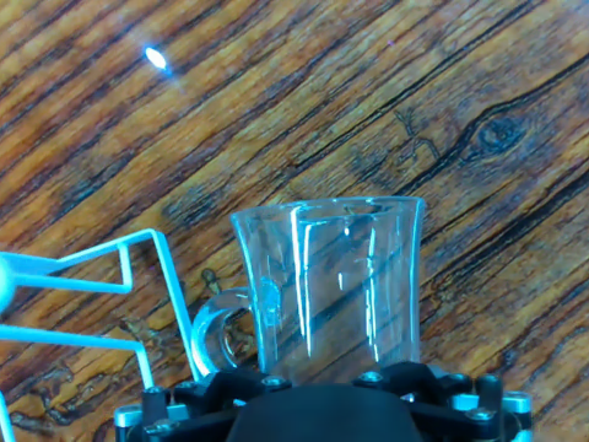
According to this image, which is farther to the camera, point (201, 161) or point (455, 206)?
point (201, 161)

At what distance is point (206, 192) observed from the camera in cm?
31.3

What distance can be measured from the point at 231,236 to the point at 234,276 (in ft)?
0.074

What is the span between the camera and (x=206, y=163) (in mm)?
315

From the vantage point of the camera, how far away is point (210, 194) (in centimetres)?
31.3

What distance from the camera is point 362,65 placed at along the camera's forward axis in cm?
31.2

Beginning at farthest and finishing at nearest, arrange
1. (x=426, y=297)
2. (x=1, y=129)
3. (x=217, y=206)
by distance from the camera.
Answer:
(x=1, y=129) > (x=217, y=206) > (x=426, y=297)

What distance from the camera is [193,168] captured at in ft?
1.036

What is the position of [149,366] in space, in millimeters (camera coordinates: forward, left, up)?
(304, 78, -78)

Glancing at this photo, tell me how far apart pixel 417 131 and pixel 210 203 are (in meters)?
0.122

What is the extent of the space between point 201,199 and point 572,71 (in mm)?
215

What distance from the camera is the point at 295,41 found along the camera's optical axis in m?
0.319

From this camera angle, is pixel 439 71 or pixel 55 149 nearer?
pixel 439 71

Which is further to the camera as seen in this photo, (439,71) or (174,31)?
(174,31)

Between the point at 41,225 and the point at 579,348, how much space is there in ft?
0.981

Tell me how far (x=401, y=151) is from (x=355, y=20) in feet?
0.265

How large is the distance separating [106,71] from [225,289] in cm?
14.5

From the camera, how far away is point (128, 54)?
330 mm

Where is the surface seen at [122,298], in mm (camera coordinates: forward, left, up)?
(310, 94, -43)

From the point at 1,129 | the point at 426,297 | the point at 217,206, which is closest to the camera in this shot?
the point at 426,297

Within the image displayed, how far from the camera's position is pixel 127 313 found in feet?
1.014

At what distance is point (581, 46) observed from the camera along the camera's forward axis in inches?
11.73

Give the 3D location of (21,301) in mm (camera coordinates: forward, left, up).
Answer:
(318, 151, -45)
